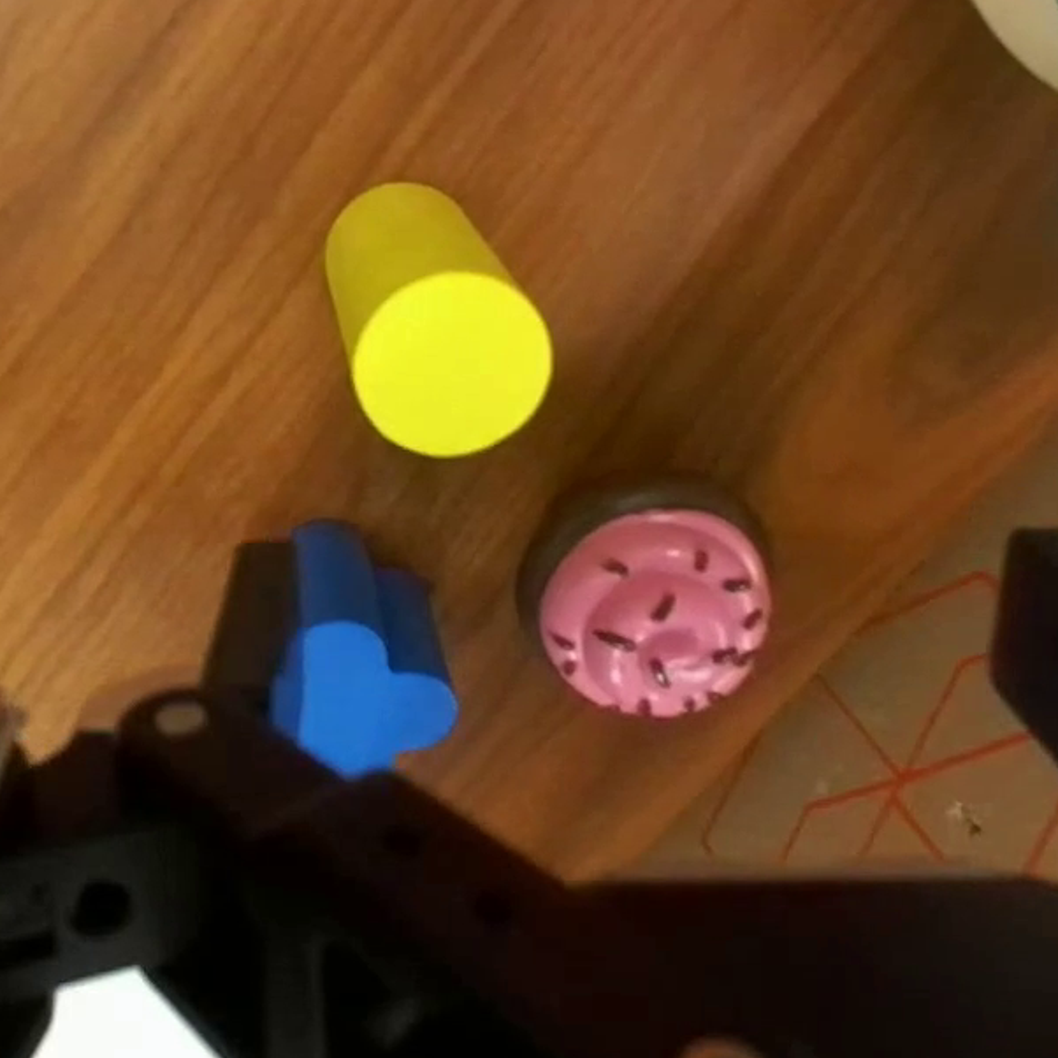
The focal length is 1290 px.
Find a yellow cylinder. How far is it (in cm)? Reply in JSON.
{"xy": [443, 324], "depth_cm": 18.8}
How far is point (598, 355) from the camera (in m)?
0.264
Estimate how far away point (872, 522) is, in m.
0.286
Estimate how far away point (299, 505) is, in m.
0.271
